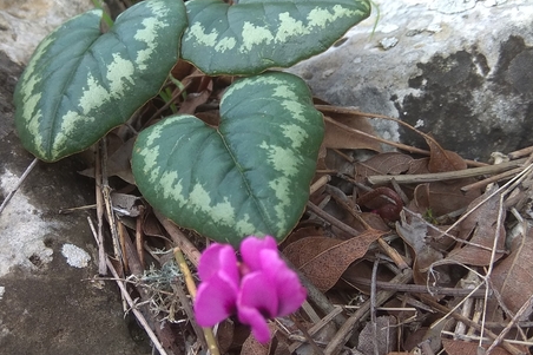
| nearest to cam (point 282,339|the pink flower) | The pink flower |
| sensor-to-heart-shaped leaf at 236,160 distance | 9.5 inches |
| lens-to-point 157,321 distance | 9.8 inches |
